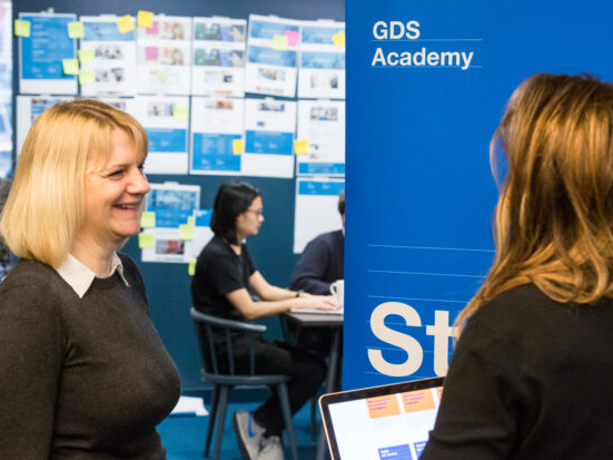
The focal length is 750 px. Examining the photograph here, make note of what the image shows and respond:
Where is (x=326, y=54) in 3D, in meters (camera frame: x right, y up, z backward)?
(0.13, 1.14, -4.91)

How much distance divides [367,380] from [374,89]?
65 cm

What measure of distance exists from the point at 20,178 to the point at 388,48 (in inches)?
31.7

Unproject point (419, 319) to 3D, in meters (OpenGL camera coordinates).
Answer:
(0.25, -0.20, -1.67)

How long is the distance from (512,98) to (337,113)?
4.00 metres

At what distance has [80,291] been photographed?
4.64ft

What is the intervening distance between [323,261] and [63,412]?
9.91 feet

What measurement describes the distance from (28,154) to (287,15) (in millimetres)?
3679

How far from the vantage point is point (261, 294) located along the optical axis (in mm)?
4372

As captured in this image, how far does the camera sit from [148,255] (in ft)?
15.8

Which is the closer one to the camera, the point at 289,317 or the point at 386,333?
the point at 386,333

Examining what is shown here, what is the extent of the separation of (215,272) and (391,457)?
9.01 ft

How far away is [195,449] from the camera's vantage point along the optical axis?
417 centimetres

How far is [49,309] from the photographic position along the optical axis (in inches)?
52.0

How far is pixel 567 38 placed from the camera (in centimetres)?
154

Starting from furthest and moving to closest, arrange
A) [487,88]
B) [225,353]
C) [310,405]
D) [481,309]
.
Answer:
[310,405], [225,353], [487,88], [481,309]

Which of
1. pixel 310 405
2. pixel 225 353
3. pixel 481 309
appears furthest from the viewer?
pixel 310 405

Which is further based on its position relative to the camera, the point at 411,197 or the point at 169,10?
the point at 169,10

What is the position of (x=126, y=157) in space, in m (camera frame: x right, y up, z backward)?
(-0.36, 0.14, -1.50)

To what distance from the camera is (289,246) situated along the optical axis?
194 inches

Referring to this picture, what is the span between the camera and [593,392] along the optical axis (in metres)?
0.86

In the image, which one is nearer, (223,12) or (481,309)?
(481,309)

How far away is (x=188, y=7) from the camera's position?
15.8 feet
